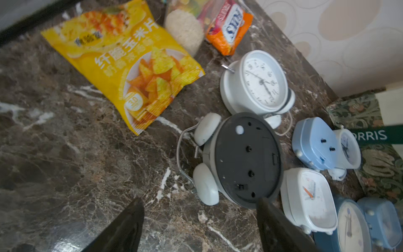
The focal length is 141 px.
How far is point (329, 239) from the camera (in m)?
0.254
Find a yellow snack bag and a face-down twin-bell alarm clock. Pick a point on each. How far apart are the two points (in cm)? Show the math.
Yellow snack bag: pixel (124, 65), depth ≈ 16.6 cm
Face-down twin-bell alarm clock: pixel (246, 159), depth ≈ 18.4 cm
Offset in the image plane ≈ 18.4 cm
Depth offset = 18.4 - 16.6 = 1.8 cm
Distance = sqrt(offset in the image plane^2 + depth offset^2) = sqrt(18.4^2 + 1.8^2) = 18.5 cm
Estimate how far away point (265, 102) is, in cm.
23.6
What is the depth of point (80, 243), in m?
0.143
